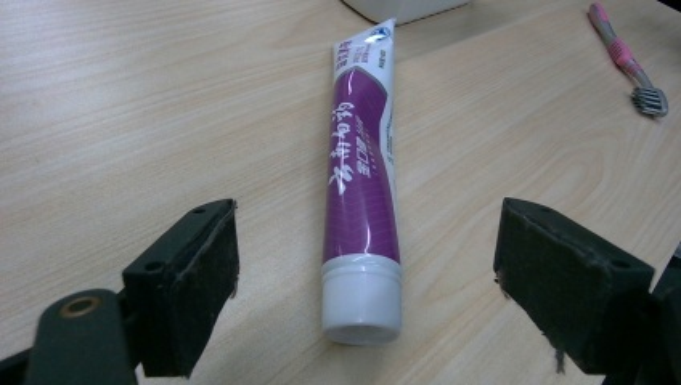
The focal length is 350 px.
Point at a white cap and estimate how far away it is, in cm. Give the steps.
Pixel: (360, 276)
Opposite edges: (362, 255), (362, 344)
Apparent span = 344 − 255 = 89 px
Real span ≈ 3.0 cm
Distance from the camera = focal length × real span ÷ apparent span = 350 × 3.0 ÷ 89 = 11.8 cm
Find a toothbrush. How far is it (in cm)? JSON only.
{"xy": [649, 98], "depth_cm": 27.8}
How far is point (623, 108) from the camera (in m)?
0.272
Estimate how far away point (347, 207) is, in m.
0.131
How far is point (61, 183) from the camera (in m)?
0.142
